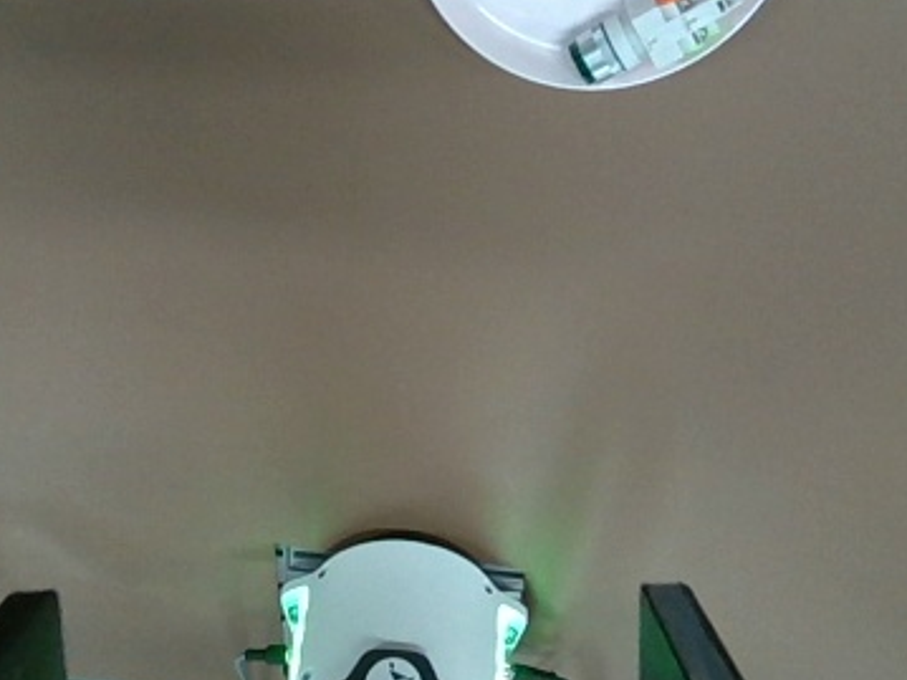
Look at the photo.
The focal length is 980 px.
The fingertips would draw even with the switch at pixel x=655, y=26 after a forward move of 0.314 m.
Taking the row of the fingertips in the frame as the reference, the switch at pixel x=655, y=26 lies above it.
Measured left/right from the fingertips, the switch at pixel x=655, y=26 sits 0.127 m right.
